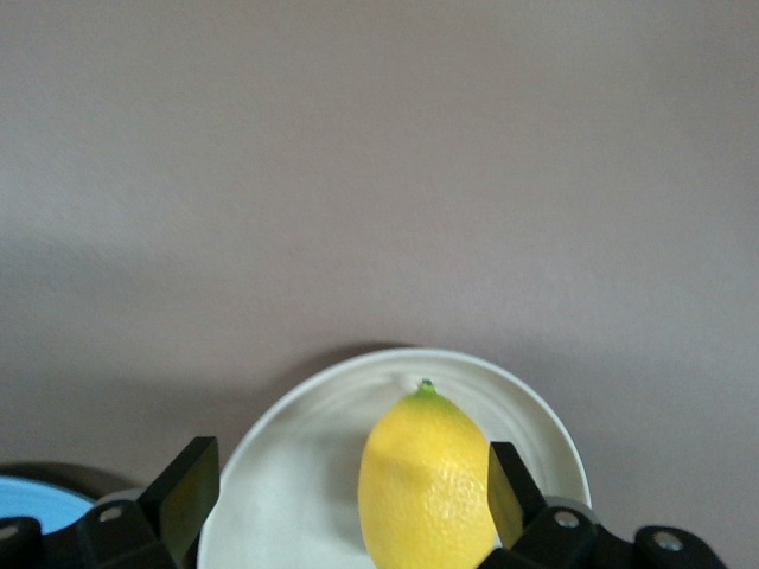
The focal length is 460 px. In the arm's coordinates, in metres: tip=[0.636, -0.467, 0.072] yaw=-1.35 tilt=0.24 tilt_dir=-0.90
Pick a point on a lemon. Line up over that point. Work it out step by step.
Lemon: at (428, 484)
Going straight down, the gripper lands at: (335, 419)
Gap right in the picture ≈ 0.031 m
Gap up in the picture ≈ -0.014 m
Picture right, in the arm's axes = (cos(yaw), sin(yaw)) = (cos(-1.35), sin(-1.35)) = (0.219, -0.976)
Picture up, in the arm's axes = (-sin(yaw), cos(yaw)) = (0.976, 0.219)
Move = gap right × picture right + gap up × picture up = 0.031 × (0.219, -0.976) + (-0.014) × (0.976, 0.219) = (-0.007, -0.033) m
New position = tip + move = (0.636, -0.467) + (-0.007, -0.033) = (0.629, -0.500) m
Length of the move = √((-0.007)² + (-0.033)²) = 0.034 m
Lined up to begin with (within 0.02 m)? 0.034 ≥ 0.02, so no
